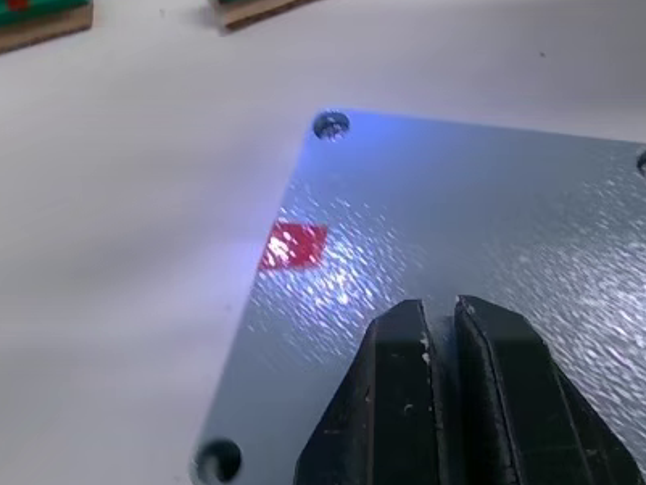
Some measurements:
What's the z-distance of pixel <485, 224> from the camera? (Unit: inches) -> 4.2 inches.
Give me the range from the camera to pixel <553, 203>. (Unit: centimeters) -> 10.6 centimeters.
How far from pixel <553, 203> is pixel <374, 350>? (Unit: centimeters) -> 4.8 centimeters.
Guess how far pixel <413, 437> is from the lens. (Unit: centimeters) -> 6.3 centimeters.
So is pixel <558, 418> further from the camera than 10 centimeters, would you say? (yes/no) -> No.
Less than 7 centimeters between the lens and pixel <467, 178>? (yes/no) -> No.
